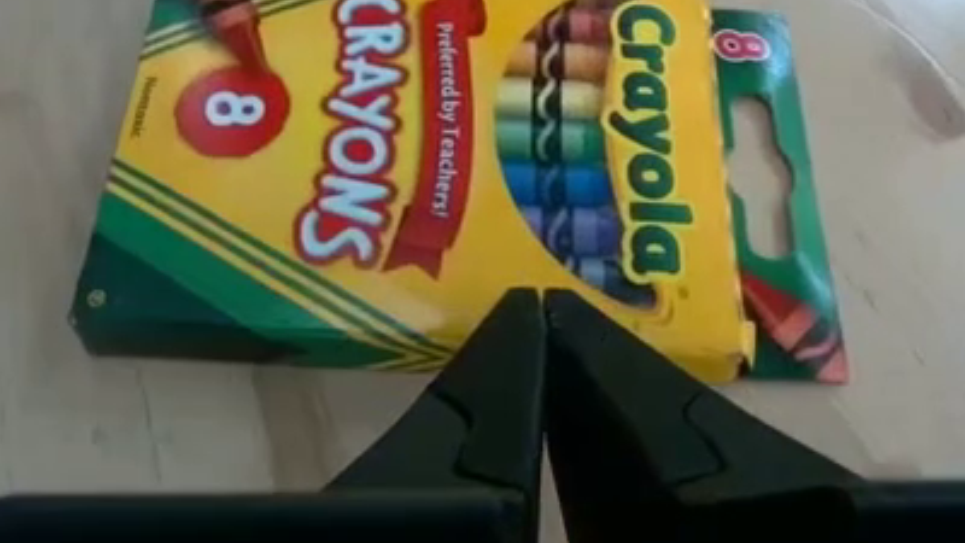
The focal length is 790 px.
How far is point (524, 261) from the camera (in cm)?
11.5
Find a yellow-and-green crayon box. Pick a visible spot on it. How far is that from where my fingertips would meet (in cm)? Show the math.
Where the fingertips would meet: at (553, 334), depth ≈ 10.9 cm
Yellow-and-green crayon box: at (420, 138), depth ≈ 12.4 cm
Ahead = object depth - fingertip depth = 12.4 - 10.9 = 1.5 cm
Right of the fingertips ≈ -1.9 cm
Down from the fingertips ≈ -2.8 cm
Total distance = √(ahead² + right² + down²) = √(1.5² + (-1.9)² + (-2.8)²) = 3.7 cm
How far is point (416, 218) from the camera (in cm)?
11.8
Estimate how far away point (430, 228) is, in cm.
11.7
